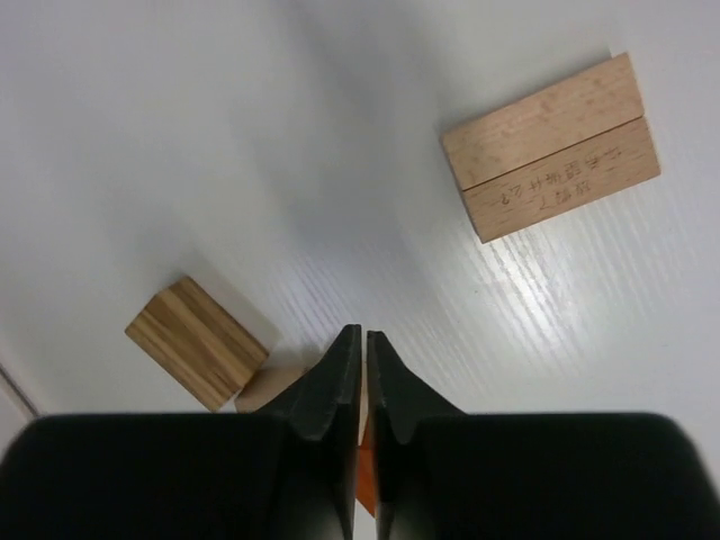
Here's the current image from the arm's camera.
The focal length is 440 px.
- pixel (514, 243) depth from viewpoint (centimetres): 20.1
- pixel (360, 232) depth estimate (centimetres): 21.0
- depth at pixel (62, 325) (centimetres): 24.8
